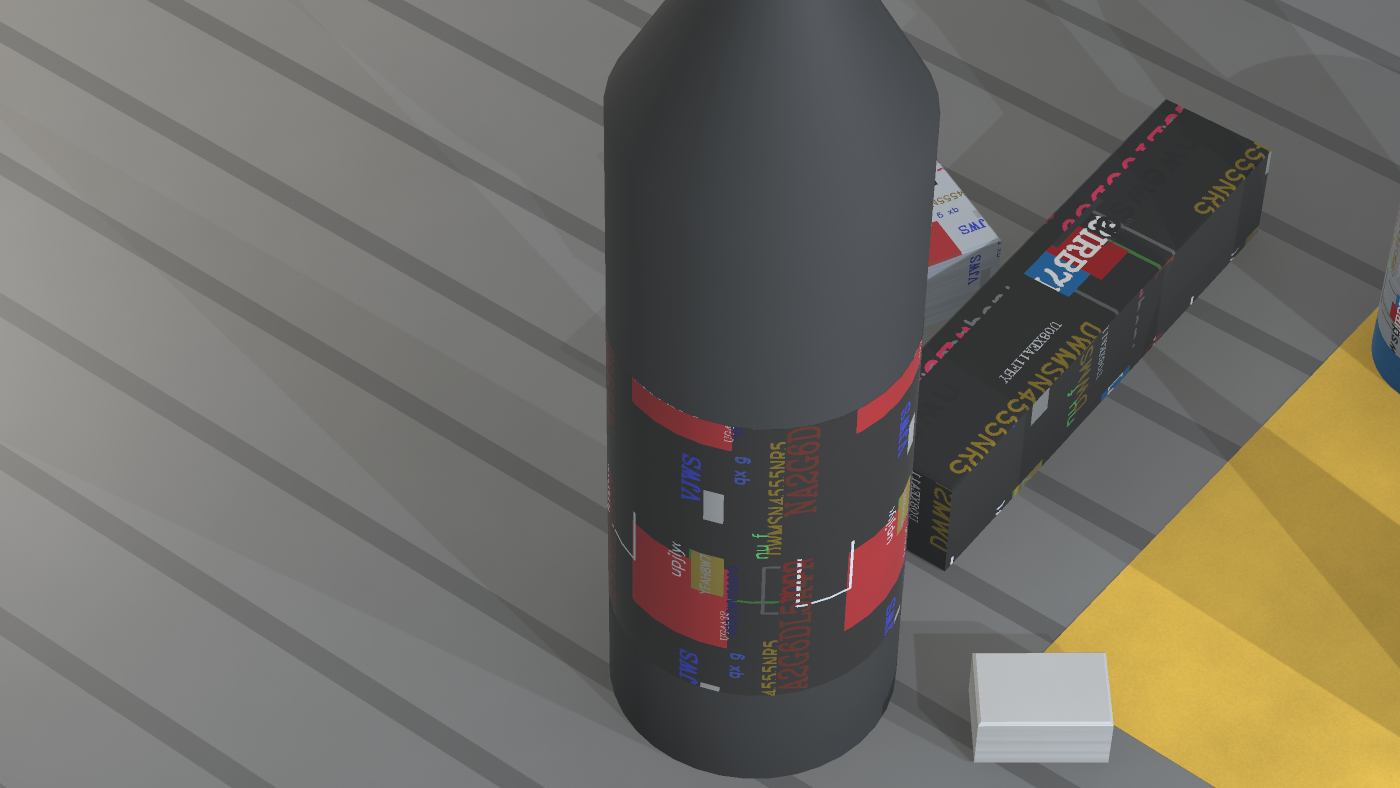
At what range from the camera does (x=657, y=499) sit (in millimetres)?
1042

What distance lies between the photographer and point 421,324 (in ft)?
4.083

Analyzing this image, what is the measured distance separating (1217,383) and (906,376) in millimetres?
236

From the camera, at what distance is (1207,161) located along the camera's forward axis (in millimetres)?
1244

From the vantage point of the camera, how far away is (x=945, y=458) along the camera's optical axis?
115.3 centimetres

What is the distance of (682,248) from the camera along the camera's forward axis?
0.964 meters

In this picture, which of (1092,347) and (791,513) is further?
(1092,347)

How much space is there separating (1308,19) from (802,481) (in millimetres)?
414

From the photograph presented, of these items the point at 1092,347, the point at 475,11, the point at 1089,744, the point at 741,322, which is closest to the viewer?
the point at 741,322

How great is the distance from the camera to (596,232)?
127.5cm

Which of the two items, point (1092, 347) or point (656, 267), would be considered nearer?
point (656, 267)

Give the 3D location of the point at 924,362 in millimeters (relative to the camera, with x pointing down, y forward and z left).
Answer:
(-10, 1180, -71)

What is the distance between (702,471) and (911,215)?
10.0cm

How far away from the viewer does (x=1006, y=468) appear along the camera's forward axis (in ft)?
3.860

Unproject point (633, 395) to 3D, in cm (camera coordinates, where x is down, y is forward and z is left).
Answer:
(0.0, 102.2, 1.8)

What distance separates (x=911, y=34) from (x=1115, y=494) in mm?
226

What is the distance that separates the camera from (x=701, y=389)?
3.275ft

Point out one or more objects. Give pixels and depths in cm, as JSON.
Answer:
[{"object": "box", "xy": [1074, 317], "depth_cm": 119.4}]
